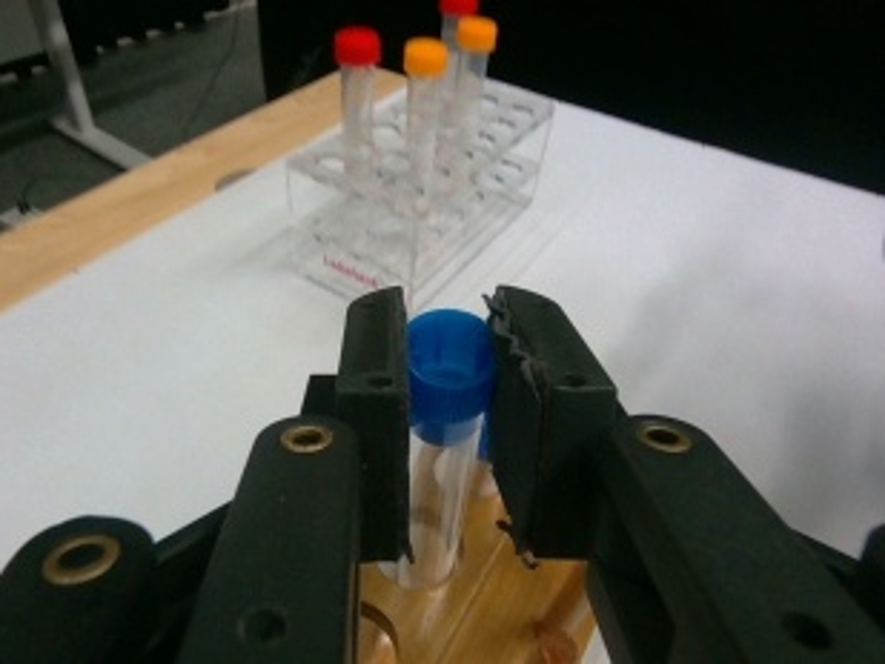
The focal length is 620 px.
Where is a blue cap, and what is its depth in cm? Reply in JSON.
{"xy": [451, 347], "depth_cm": 9.2}
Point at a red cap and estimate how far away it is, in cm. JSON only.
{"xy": [356, 41], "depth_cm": 29.0}
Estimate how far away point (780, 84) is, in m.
0.71
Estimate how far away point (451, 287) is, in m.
0.36
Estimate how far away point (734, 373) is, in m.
0.32
